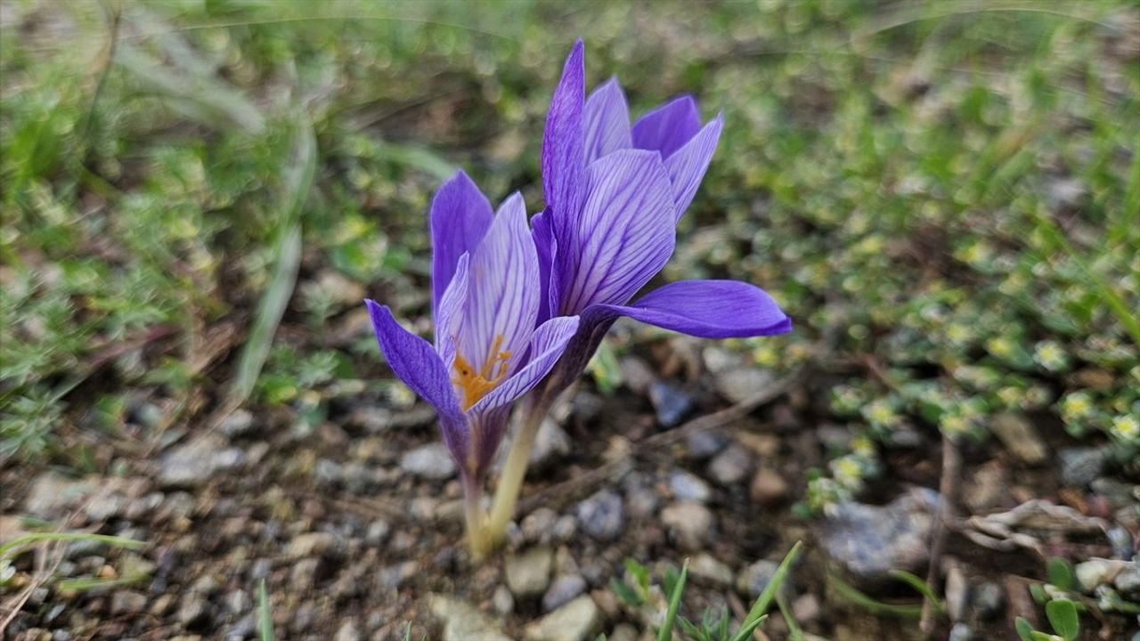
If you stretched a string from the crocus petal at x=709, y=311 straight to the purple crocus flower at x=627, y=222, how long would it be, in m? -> About 0.017 metres, straight-line.
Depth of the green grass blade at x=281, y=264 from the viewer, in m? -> Looks like 0.242 metres.
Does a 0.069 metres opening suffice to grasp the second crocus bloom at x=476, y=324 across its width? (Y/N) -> Y
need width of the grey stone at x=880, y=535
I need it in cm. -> About 1.5 centimetres, judging by the image.
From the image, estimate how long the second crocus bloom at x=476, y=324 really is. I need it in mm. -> Estimated 47 millimetres.
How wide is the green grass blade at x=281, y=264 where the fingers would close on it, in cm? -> I'd estimate 0.5 centimetres.
